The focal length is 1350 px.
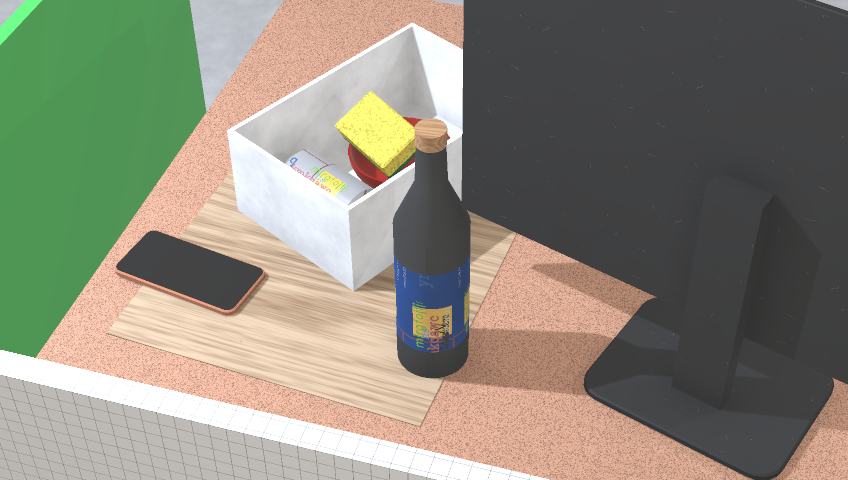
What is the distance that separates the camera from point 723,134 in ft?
3.91

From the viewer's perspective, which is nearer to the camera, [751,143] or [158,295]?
[751,143]

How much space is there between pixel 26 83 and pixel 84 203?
0.833 feet

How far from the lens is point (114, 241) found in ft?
6.56

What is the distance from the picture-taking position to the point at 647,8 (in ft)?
3.81

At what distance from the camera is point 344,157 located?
167.5cm

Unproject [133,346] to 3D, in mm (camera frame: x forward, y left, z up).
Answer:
(1449, 312, -115)

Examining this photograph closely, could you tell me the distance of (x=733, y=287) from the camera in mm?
1253

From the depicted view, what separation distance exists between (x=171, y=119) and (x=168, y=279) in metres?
0.65

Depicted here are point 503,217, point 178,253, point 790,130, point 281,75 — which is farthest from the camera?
point 281,75

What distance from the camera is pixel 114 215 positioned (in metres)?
1.98

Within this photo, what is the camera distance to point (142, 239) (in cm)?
156.0

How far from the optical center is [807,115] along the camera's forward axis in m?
1.13

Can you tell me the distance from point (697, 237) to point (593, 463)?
25.2 cm

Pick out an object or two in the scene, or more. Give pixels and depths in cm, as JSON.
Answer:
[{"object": "monitor", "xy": [680, 197], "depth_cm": 126.5}, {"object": "phone", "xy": [190, 272], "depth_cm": 151.8}]

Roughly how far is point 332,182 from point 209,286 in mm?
183

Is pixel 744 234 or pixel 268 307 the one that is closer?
pixel 744 234

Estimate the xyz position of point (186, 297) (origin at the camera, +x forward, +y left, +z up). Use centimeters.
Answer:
(149.1, 26.3, -6.4)
